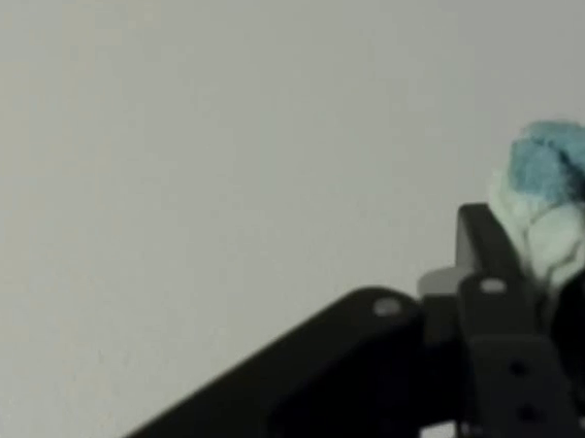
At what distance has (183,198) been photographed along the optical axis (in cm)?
76.3

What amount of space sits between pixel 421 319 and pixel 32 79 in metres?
0.791

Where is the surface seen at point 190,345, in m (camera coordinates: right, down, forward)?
(-0.089, 0.113, 0.696)

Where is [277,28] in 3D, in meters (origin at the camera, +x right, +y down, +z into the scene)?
(-0.016, -0.217, 0.856)

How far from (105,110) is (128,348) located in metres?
0.262

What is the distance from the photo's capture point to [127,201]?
765 millimetres

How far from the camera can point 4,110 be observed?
82.3cm

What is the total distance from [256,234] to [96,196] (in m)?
0.163

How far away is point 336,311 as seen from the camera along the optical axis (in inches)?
4.80

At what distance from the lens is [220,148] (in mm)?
786

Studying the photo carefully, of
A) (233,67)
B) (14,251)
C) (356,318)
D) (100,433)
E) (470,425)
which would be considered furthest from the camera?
(233,67)

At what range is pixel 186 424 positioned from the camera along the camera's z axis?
10.1 centimetres

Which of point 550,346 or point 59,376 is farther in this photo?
point 59,376

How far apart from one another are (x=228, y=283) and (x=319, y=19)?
334 millimetres

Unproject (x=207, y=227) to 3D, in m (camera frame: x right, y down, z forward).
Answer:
(-0.080, 0.007, 0.747)

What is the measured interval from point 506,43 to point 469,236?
28.91 inches

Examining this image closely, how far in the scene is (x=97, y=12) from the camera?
2.883 ft

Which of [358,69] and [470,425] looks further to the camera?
[358,69]

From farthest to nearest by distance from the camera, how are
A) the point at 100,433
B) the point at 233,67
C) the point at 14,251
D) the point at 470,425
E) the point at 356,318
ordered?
1. the point at 233,67
2. the point at 14,251
3. the point at 100,433
4. the point at 356,318
5. the point at 470,425

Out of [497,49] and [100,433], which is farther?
[497,49]

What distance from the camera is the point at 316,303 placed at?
70.2 centimetres

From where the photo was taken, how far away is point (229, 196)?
761 mm

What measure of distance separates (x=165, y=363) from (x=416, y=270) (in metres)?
0.241
